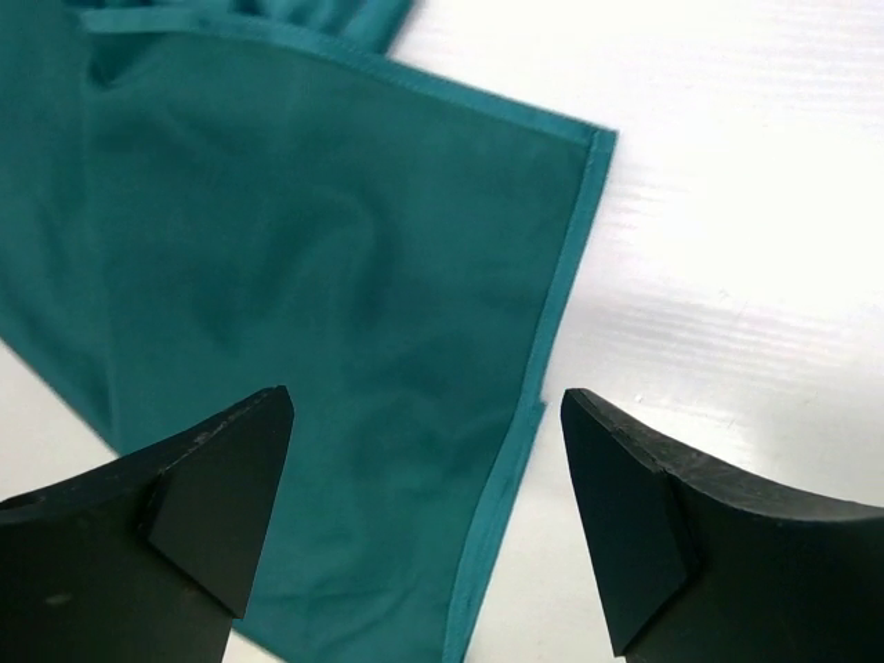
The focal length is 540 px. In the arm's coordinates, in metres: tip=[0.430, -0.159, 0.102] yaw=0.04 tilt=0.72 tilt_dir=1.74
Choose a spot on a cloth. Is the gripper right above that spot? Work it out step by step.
Cloth: at (250, 203)
Spot straight below the gripper: (455, 341)
Offset right in the picture ≈ -0.084 m
Offset up in the picture ≈ 0.058 m
Picture right, in the arm's axes = (cos(yaw), sin(yaw)) = (cos(0.04), sin(0.04)) = (0.999, 0.040)
Picture up, in the arm's axes = (-sin(yaw), cos(yaw)) = (-0.040, 0.999)
Move = offset right · picture right + offset up · picture up = -0.084 · (0.999, 0.040) + 0.058 · (-0.040, 0.999) = (-0.086, 0.055) m
New position = tip + move = (0.430, -0.159) + (-0.086, 0.055) = (0.344, -0.104) m
Length of the move = √((-0.086)² + 0.055²) = 0.102 m
Lined up (within 0.02 m)? 0.102 ≥ 0.02, so no
